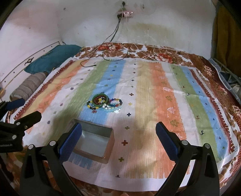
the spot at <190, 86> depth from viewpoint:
483 mm
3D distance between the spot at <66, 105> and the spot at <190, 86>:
738 mm
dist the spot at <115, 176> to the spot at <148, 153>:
120 mm
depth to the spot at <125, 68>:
626 mm
